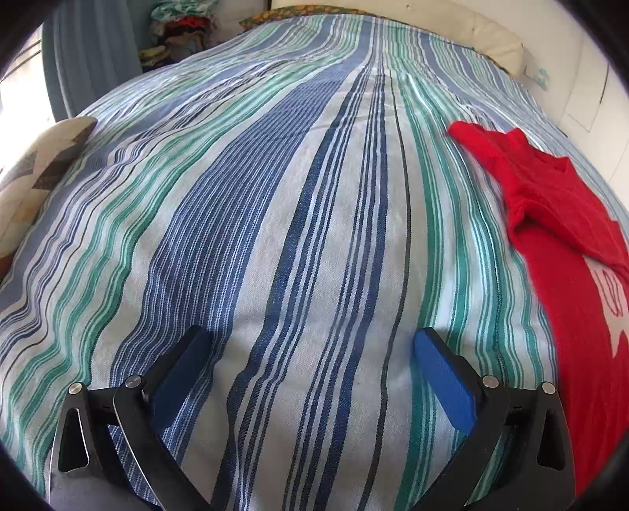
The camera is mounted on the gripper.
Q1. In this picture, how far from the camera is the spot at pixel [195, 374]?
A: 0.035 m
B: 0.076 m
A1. B

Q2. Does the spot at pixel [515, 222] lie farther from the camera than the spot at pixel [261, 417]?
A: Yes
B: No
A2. A

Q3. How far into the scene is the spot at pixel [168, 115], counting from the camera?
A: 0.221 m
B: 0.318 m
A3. A

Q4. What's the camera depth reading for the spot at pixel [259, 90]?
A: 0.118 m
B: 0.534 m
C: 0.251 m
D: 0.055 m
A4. C

